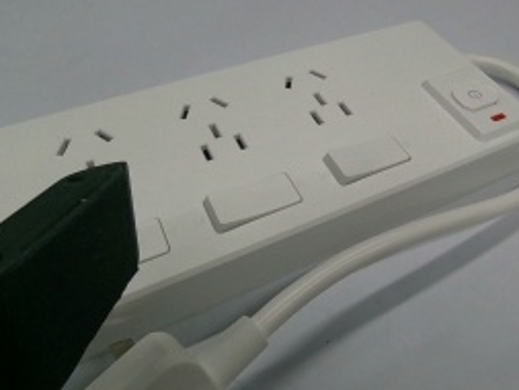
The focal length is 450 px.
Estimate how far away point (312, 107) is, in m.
0.175
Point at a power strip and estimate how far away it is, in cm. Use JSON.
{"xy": [298, 150], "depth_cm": 15.9}
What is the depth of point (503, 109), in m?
0.176
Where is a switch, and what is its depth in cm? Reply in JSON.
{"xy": [238, 204], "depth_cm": 14.2}
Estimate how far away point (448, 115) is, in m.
0.176
